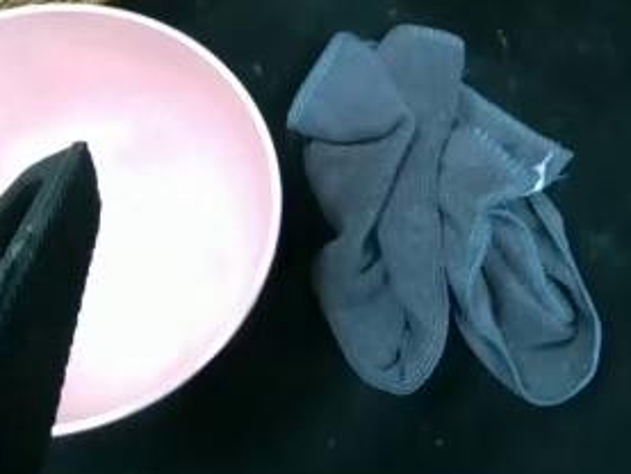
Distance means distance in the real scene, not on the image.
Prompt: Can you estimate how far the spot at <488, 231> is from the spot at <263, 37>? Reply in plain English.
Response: Approximately 0.148 m.

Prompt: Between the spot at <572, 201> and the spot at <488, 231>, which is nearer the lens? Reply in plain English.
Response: The spot at <488, 231> is closer.

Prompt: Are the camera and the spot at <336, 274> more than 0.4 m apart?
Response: No.

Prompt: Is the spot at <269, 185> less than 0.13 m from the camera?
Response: No.

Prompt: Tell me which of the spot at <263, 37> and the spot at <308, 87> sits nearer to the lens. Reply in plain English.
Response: The spot at <308, 87> sits closer.

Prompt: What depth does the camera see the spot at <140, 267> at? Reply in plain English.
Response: 0.289 m from the camera.

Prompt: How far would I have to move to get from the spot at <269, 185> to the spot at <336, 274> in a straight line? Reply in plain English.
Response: ~0.046 m

